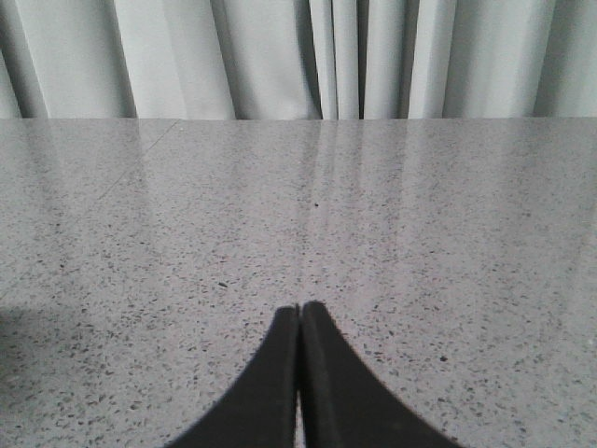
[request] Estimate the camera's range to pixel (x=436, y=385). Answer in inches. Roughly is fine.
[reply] Roughly 8 in.
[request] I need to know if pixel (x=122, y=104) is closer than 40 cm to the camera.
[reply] no
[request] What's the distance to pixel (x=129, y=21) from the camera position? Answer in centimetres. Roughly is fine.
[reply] Around 56 cm.
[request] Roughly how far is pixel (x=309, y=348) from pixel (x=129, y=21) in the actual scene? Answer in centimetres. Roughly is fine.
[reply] Roughly 58 cm.
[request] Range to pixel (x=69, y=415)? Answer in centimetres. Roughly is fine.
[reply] Pixel (x=69, y=415) sits about 19 cm away.
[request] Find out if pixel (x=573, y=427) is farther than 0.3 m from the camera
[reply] no
